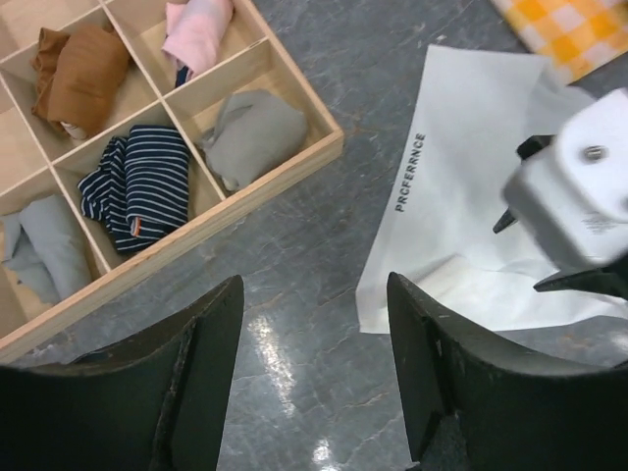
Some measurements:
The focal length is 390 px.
**Question:** Gripper needs clearance from the orange-and-white checked cloth located at <581, 33>. Right or left?
**Answer:** left

**Question:** Which horizontal direction should the dark navy cloth located at <135, 191> be moved so that it is in the centre of the image, not off to one side?
**Answer:** right

**Question:** which way does the dark navy cloth located at <135, 191> move in the image to get to the orange-and-white checked cloth located at <581, 33>, up or down?
**Answer:** up

**Question:** After the gripper moves 500 millimetres in its pointing direction, are the fingertips short of the point level with the orange-and-white checked cloth located at <581, 33>?
**Answer:** no

**Question:** If the gripper were moved 85 millimetres forward, would its fingertips pass beyond the dark navy cloth located at <135, 191>?
**Answer:** no

